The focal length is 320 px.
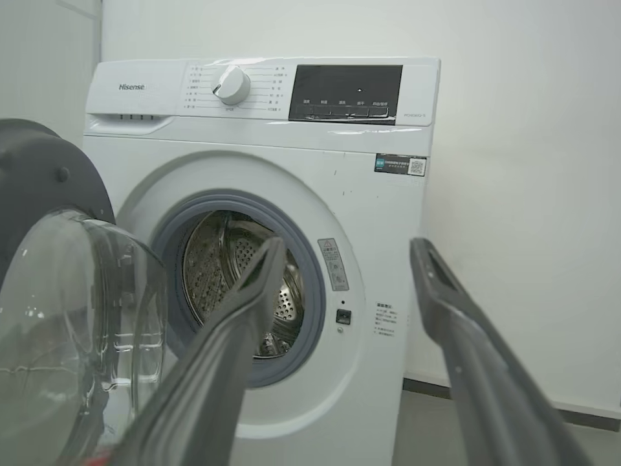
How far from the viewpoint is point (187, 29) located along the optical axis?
3.834 ft

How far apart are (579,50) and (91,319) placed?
3.870ft

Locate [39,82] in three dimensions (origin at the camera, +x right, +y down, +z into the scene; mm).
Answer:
(-932, -518, 1150)

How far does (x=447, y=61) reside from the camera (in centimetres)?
87.4

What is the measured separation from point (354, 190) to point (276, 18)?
0.903m

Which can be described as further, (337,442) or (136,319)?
(337,442)

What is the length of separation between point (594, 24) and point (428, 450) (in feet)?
3.962

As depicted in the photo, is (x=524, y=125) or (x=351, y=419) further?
(x=524, y=125)

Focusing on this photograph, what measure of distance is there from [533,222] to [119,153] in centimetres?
101.4

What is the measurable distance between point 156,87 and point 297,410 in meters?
0.578

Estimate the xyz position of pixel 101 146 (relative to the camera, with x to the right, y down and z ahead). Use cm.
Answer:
(-36.2, -15.0, 58.5)

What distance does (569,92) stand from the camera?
78.1 cm

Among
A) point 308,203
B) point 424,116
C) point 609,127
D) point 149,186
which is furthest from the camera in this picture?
point 609,127

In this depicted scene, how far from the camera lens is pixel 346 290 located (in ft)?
1.568

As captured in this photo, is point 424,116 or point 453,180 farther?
point 453,180

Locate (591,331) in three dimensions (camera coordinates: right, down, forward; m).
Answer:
(0.818, 0.290, 0.842)

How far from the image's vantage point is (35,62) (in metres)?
1.129

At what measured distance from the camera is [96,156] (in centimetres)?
59.0

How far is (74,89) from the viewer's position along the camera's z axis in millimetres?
1264

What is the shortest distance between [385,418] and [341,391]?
0.075m

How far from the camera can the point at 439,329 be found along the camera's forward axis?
0.083 metres

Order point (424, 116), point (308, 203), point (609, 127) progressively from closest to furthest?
point (424, 116)
point (308, 203)
point (609, 127)

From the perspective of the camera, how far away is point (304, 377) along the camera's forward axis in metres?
0.526
